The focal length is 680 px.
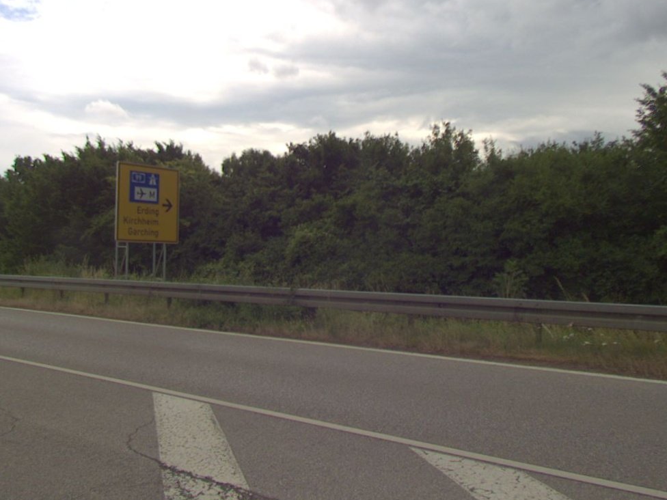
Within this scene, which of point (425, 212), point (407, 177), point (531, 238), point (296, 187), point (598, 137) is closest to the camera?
point (531, 238)

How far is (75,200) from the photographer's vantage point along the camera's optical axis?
30.4 metres

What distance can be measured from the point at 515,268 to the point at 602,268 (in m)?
2.61

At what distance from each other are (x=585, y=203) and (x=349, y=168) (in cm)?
1112

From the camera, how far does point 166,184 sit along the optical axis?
18113mm

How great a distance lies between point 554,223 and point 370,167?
980cm

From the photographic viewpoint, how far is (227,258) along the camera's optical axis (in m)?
24.6

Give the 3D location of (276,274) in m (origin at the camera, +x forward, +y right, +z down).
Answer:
(23.57, -2.00, 0.83)

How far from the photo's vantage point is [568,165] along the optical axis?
21.3 m

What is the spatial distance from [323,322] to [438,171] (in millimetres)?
15378

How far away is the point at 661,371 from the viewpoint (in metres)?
7.92

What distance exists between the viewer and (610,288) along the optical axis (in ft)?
61.6

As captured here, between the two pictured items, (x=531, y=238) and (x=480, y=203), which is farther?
(x=480, y=203)

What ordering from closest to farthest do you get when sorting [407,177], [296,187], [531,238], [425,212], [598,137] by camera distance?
[531,238], [425,212], [598,137], [407,177], [296,187]

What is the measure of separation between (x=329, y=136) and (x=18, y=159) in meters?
36.6

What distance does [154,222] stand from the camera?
17809 millimetres

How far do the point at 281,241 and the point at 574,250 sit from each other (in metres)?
10.2

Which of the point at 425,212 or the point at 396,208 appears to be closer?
the point at 425,212

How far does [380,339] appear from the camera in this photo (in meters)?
10.4

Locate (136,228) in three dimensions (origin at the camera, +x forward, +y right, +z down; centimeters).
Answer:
(1738, -514, -55)

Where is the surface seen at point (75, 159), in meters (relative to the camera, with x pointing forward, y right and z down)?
(31.44, -12.28, -4.20)

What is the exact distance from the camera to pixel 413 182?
77.3 ft

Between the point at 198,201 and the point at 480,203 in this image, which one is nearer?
the point at 480,203
